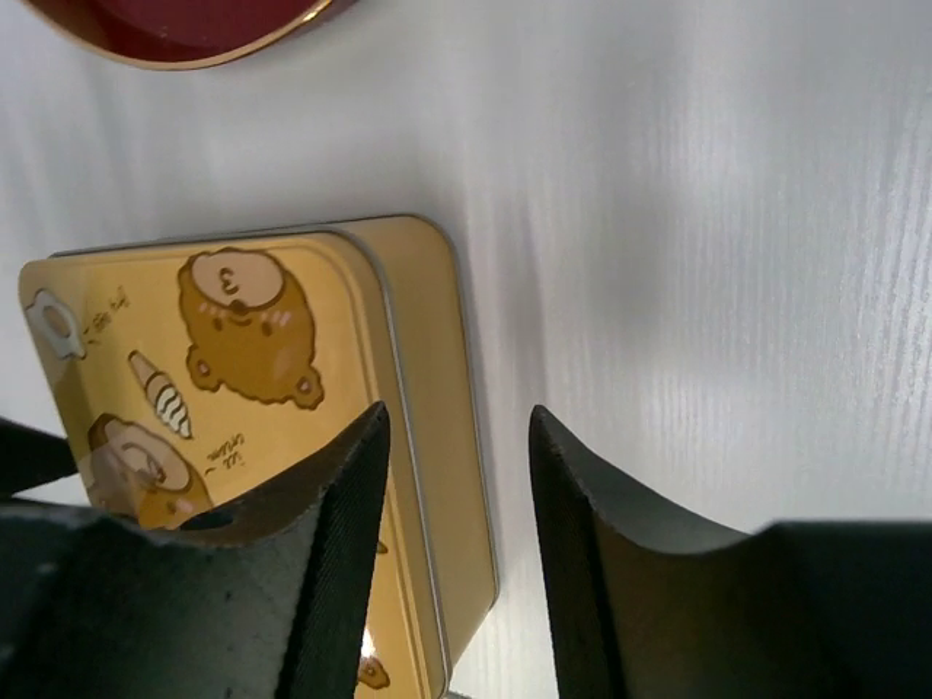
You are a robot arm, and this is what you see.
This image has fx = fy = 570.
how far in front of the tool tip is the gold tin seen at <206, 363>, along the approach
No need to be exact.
About 4cm

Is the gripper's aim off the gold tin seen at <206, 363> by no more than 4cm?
No

